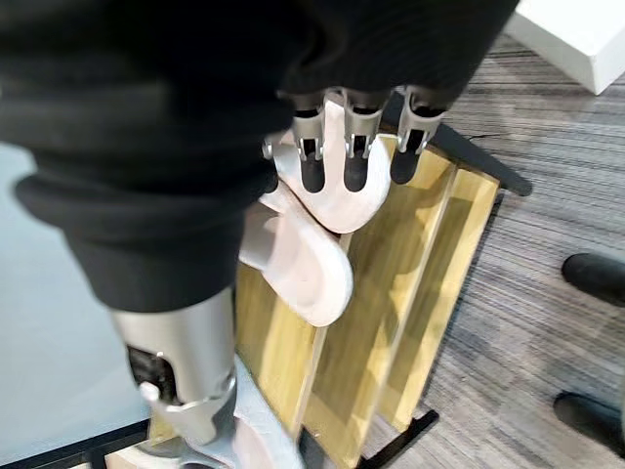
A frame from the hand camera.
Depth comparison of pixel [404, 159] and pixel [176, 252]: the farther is pixel [404, 159].
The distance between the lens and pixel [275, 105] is 5.5 cm.
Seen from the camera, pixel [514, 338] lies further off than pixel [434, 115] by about 43.0 cm.
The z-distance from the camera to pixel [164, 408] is 6.1 cm.
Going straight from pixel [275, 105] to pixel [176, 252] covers 3.1 cm.
